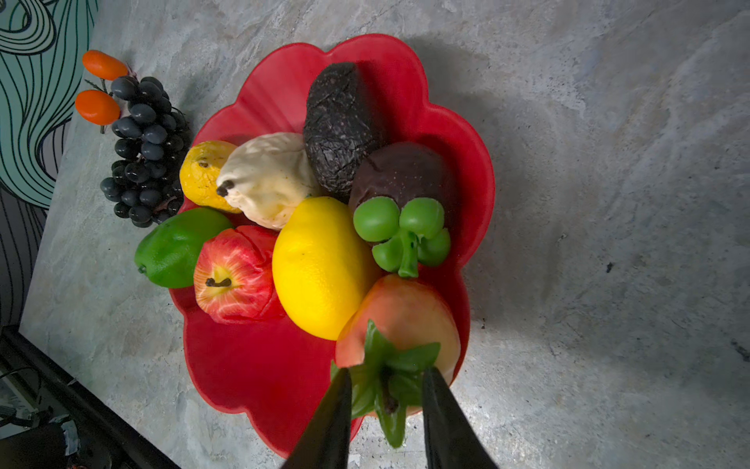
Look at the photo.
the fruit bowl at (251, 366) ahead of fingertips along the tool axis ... 2.7 inches
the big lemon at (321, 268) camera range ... 5.9 inches
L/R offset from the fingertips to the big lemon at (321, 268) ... 1.4 inches left
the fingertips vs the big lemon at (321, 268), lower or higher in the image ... lower
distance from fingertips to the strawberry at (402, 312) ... 1.0 inches
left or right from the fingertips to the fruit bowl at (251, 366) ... left
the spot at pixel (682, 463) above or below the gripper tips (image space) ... below
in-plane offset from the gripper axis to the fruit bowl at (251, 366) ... 3.9 inches left, 3.3 inches down
